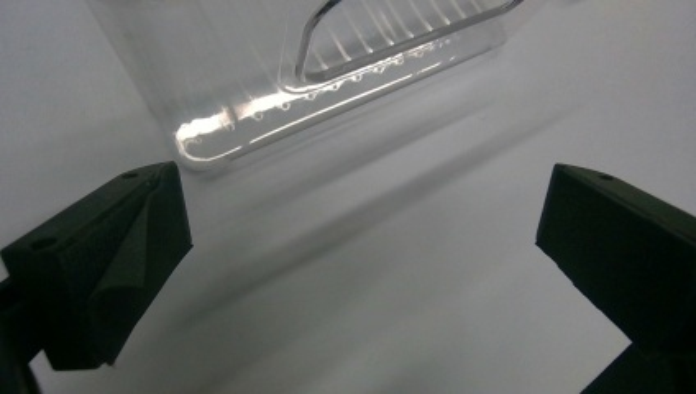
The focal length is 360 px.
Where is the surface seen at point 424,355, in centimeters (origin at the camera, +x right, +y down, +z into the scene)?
(2.6, 5.4, 12.2)

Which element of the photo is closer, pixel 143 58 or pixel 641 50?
pixel 143 58

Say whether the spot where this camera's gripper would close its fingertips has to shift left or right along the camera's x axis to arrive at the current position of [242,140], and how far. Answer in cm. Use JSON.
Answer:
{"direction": "left", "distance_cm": 4.1}

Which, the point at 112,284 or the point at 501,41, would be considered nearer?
the point at 112,284

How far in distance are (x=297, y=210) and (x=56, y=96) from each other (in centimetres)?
8.4

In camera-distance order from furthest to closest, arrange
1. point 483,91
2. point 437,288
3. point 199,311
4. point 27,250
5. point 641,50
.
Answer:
1. point 641,50
2. point 483,91
3. point 437,288
4. point 199,311
5. point 27,250

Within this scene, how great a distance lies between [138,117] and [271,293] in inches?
2.83

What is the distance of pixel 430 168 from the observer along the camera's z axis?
140 millimetres

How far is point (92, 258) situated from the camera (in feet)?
0.186

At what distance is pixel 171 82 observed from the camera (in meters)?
0.121

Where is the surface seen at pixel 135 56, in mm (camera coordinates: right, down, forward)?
(-72, -48, 120)

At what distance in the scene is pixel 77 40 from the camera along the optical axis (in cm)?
11.6

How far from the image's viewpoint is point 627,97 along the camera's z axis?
0.180 m

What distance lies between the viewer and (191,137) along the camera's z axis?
11.9cm

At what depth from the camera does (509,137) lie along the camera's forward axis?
0.154m

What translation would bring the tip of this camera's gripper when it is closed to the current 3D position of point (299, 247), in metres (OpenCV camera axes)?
(-0.021, 0.021, 0.012)

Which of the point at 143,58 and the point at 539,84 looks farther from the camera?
the point at 539,84

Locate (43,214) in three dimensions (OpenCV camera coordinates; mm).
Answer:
(-88, 5, 102)

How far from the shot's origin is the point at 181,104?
0.120 metres

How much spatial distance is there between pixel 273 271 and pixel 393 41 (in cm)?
10.5

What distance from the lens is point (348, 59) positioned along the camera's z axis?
142 millimetres

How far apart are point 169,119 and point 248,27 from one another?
1.83 inches

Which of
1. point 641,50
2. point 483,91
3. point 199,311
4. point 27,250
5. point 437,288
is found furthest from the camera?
point 641,50

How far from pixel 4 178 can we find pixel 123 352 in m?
0.061

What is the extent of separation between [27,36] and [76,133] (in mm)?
36

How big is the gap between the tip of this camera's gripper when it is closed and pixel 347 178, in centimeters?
2.3

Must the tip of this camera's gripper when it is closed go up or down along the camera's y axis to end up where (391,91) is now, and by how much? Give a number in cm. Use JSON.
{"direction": "up", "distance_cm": 3.8}
